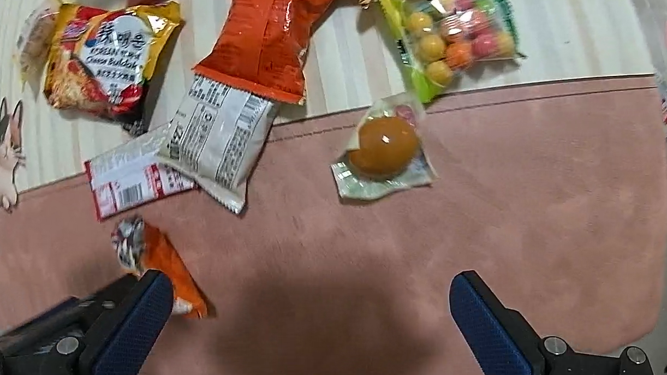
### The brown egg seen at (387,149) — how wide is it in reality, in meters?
About 0.036m.

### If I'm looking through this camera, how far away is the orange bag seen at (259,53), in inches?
The depth is 8.3in.

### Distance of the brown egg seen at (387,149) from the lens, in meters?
Close to 0.198m.

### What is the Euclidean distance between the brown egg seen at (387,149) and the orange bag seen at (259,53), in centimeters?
Estimated: 10.3cm.

